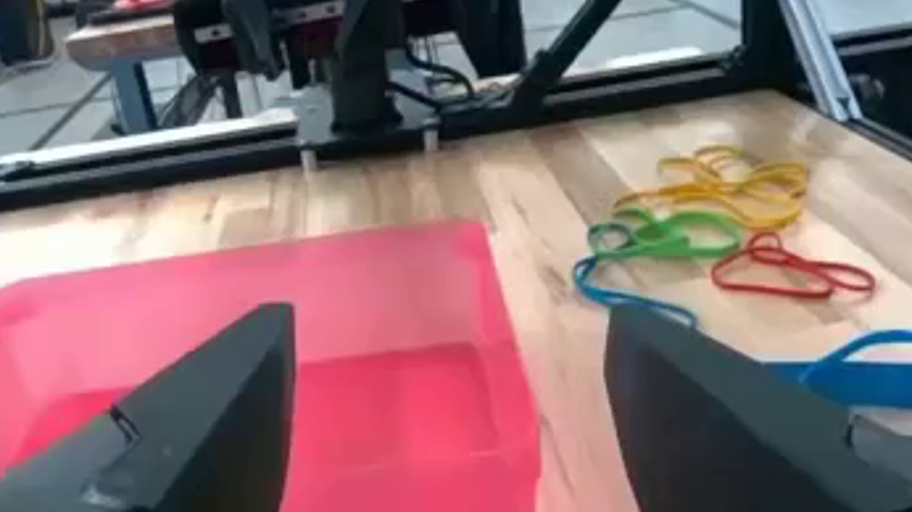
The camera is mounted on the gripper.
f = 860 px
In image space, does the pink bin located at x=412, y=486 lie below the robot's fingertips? yes
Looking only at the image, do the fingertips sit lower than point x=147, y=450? no
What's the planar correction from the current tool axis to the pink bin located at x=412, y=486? left by 4 millimetres and down by 126 millimetres
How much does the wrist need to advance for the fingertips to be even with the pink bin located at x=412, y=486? approximately 131 millimetres
